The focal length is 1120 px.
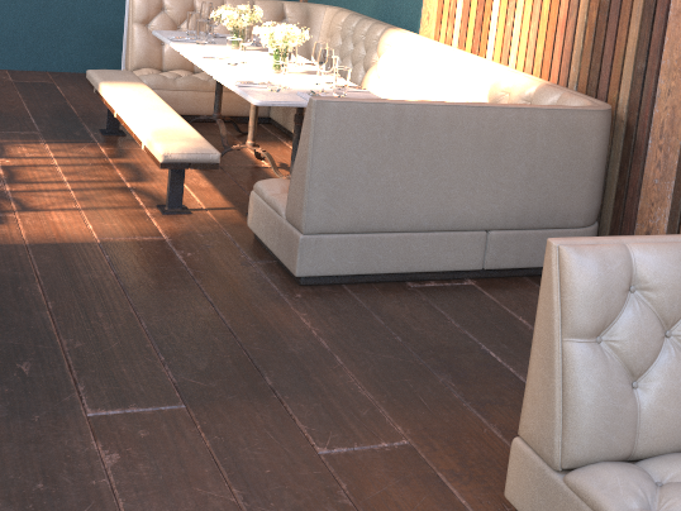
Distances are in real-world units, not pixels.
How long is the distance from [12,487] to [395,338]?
1.75m

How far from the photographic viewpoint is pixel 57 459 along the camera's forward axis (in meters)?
3.48

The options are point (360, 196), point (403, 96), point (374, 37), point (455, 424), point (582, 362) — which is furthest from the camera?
point (374, 37)

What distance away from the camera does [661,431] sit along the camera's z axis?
3.15m

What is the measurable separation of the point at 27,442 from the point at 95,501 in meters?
0.41

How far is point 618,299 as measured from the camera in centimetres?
307

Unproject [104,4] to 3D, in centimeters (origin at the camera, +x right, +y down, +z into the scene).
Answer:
(-200, -213, 949)

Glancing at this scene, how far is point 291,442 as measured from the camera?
12.2 ft

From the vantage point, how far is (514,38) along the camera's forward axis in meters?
6.57

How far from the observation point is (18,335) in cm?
431

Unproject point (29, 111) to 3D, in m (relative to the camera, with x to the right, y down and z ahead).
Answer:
(-2.16, -1.01, 7.95)

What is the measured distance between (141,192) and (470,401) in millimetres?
2818

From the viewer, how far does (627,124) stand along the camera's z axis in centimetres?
557

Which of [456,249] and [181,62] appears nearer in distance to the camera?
[456,249]

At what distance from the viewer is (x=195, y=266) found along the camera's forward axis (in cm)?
522

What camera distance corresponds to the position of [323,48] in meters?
6.00

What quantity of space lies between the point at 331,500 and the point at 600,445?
2.68 ft

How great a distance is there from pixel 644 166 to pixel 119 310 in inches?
103

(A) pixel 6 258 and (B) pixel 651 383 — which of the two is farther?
(A) pixel 6 258

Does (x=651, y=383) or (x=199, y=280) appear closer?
(x=651, y=383)

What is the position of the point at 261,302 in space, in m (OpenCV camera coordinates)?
(-0.33, 0.20, 4.85)

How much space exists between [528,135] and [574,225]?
0.57 m

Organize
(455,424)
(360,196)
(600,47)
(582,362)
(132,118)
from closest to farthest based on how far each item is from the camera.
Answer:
1. (582,362)
2. (455,424)
3. (360,196)
4. (600,47)
5. (132,118)
